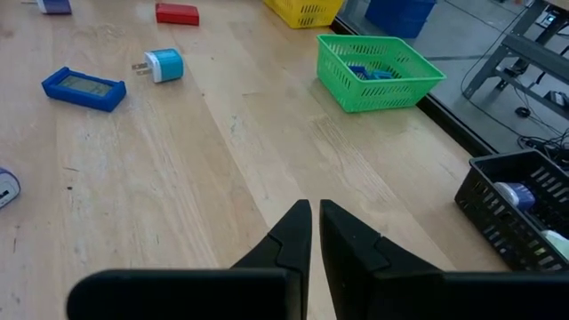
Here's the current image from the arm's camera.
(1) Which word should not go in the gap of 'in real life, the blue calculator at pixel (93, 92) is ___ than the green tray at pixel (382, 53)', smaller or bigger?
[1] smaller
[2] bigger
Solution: [2]
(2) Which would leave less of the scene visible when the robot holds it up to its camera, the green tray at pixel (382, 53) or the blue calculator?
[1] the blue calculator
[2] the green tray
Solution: [2]
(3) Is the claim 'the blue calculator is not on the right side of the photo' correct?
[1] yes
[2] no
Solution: [1]
